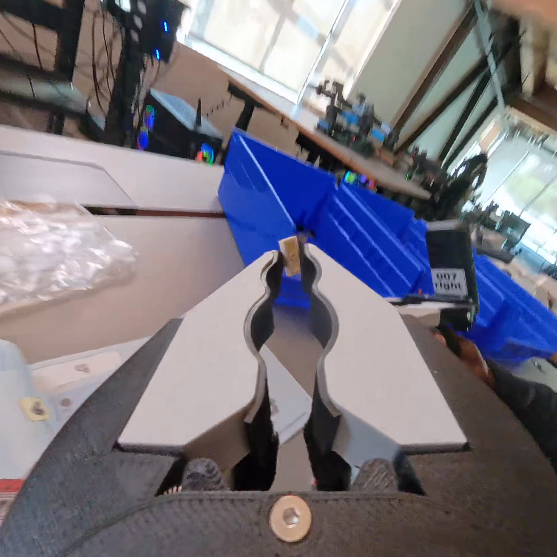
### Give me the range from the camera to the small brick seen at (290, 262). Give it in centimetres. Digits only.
14.4

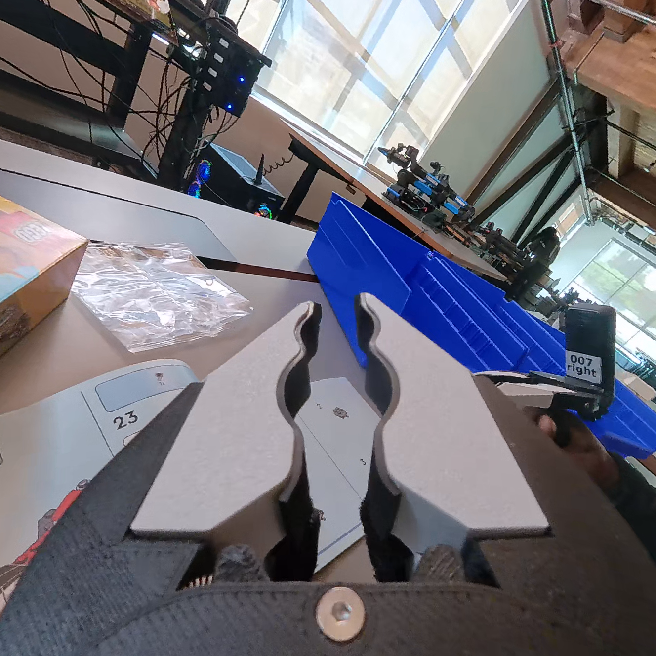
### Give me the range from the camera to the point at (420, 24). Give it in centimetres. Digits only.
335.7

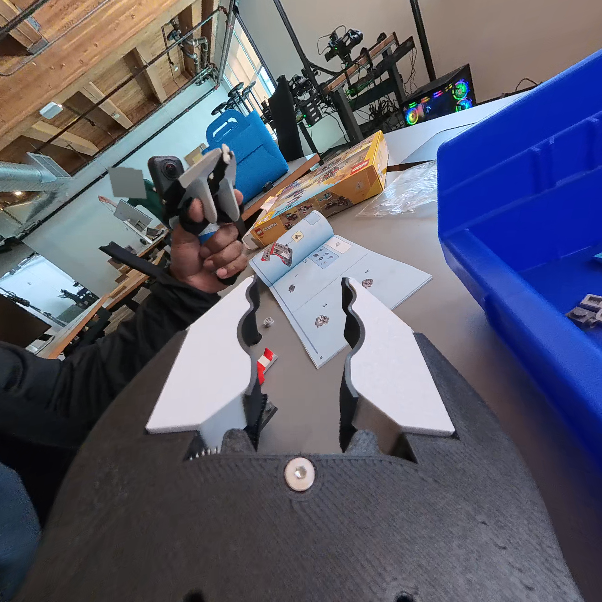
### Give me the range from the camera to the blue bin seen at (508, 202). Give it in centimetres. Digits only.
14.9

